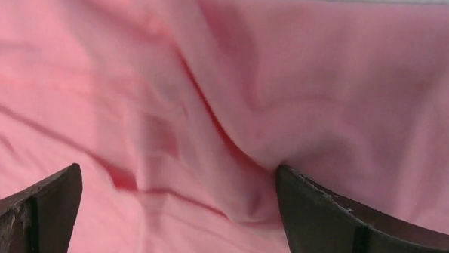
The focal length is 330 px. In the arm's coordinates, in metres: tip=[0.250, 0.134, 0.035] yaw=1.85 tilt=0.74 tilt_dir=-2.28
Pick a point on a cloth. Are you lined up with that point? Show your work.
Cloth: at (54, 60)
Where the gripper would land, going straight down: (195, 160)
Gap right in the picture ≈ -0.089 m
Gap up in the picture ≈ 0.046 m
Picture right, in the arm's axes = (cos(yaw), sin(yaw)) = (cos(1.85), sin(1.85)) = (-0.276, 0.961)
Picture up, in the arm's axes = (-sin(yaw), cos(yaw)) = (-0.961, -0.276)
Move = gap right × picture right + gap up × picture up = -0.089 × (-0.276, 0.961) + 0.046 × (-0.961, -0.276) = (-0.020, -0.098) m
Goal = tip + move = (0.250, 0.134) + (-0.020, -0.098) = (0.230, 0.036) m
Distance to move = √((-0.020)² + (-0.098)²) = 0.100 m
Lined up (within 0.02 m)? 0.100 ≥ 0.02, so no
